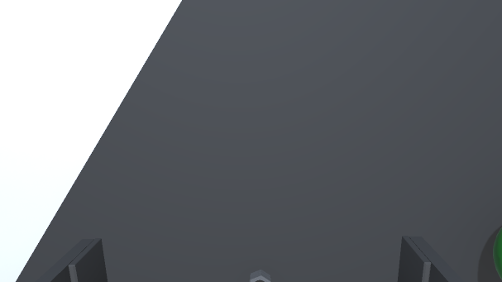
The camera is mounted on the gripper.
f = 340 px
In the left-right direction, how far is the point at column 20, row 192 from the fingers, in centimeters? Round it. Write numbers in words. left fourteen centimetres
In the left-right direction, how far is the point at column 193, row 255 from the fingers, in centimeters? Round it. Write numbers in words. left four centimetres
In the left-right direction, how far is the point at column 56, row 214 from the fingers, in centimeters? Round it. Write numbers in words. left twelve centimetres
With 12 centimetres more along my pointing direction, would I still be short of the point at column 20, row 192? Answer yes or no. no
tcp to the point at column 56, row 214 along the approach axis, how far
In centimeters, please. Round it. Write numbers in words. seven centimetres
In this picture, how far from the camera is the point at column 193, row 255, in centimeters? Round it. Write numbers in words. twenty-one centimetres
